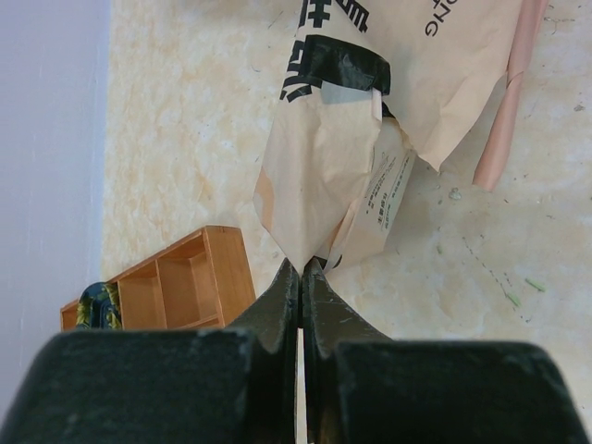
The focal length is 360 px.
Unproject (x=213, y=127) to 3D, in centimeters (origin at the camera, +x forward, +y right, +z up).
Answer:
(43.4, -10.5, 11.5)

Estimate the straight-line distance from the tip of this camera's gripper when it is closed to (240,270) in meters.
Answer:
0.232

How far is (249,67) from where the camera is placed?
0.407 m

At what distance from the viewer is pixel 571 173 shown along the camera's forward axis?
8.90 inches

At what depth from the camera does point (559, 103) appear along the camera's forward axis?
9.18 inches

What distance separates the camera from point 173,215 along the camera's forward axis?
467mm

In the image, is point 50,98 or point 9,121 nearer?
point 9,121

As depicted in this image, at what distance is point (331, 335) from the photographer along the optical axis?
7.8 centimetres

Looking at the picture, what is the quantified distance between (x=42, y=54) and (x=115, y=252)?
335mm

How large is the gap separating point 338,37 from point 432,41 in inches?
2.67

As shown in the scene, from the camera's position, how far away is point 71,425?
0.029 meters

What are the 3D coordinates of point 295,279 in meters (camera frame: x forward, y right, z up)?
(0.122, -0.002, -0.019)

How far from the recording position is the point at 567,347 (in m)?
0.220

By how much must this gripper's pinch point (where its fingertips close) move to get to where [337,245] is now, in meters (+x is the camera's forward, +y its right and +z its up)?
(-0.009, 0.013, 0.010)

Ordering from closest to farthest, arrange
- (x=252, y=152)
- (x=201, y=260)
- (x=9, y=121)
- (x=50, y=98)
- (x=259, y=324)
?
1. (x=259, y=324)
2. (x=252, y=152)
3. (x=201, y=260)
4. (x=9, y=121)
5. (x=50, y=98)

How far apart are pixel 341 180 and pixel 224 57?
1.209 ft

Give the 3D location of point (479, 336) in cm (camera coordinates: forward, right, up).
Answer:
(24.9, 12.4, -7.9)

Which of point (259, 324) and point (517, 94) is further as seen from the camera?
point (517, 94)

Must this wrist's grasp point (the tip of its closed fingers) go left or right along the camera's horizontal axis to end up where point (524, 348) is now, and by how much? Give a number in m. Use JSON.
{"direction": "right", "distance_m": 0.020}

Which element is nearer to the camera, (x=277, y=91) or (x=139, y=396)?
(x=139, y=396)

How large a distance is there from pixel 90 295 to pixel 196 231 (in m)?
0.219

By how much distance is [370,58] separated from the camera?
137 mm

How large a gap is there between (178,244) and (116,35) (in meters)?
0.450

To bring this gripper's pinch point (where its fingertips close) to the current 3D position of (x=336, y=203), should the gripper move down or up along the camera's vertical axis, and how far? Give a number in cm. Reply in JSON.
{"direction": "up", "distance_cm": 2.6}

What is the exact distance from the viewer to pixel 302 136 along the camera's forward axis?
4.92 inches

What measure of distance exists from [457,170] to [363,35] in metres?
0.160

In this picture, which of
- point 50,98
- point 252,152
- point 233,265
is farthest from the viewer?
point 50,98
